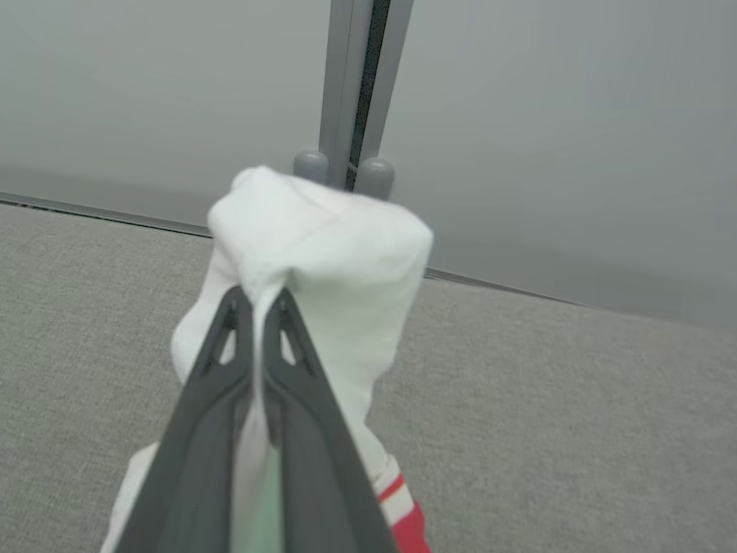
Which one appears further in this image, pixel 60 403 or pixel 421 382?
pixel 421 382

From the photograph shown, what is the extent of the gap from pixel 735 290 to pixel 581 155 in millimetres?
273

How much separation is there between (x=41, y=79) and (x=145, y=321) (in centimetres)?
41.6

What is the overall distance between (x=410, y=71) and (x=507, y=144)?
12.2 centimetres

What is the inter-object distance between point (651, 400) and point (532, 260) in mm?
372

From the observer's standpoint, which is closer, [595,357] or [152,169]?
[595,357]

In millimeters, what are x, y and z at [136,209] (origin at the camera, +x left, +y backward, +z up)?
(322, -640, 95)

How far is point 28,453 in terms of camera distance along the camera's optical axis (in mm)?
193

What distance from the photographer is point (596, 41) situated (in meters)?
0.426

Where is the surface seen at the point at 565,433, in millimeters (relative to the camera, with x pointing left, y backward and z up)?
(-91, -255, -74)

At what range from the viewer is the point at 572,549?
0.220 meters

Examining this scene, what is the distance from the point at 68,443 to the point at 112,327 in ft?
0.213

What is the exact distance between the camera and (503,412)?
25.5cm

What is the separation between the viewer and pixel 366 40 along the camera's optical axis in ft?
1.468

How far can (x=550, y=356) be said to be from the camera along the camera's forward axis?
0.286m

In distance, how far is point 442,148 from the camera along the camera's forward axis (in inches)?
20.55

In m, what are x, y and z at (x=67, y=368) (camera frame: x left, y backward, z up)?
(0.150, -0.222, -0.047)

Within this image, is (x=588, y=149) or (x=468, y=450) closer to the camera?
(x=468, y=450)

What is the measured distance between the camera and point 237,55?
0.452 meters

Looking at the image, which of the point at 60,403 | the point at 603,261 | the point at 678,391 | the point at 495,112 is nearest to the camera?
the point at 60,403

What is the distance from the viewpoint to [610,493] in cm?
23.9

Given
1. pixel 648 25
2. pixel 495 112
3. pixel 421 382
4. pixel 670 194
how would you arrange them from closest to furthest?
pixel 421 382 < pixel 648 25 < pixel 495 112 < pixel 670 194

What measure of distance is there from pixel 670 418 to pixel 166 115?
503mm
